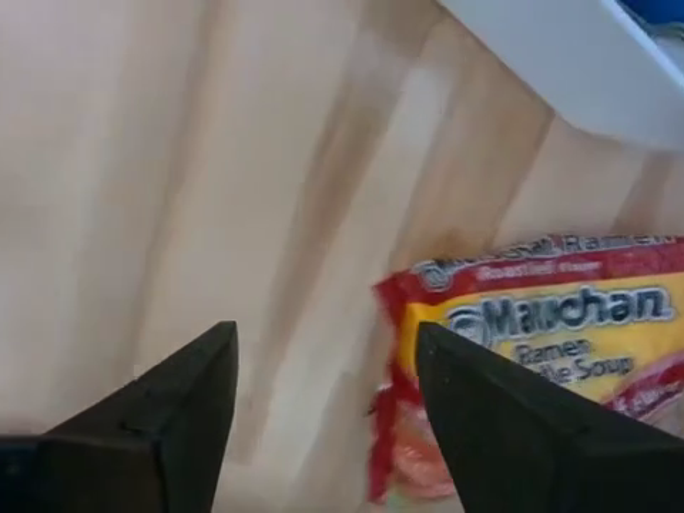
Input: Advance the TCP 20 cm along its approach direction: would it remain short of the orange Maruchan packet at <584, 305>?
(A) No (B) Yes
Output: (A) No
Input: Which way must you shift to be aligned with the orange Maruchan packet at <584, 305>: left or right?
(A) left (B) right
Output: (B) right
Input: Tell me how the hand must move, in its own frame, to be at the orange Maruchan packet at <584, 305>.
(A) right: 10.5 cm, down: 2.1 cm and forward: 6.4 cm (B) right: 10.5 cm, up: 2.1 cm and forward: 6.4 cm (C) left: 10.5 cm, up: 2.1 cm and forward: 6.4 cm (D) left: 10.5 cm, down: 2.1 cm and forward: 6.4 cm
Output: (A) right: 10.5 cm, down: 2.1 cm and forward: 6.4 cm
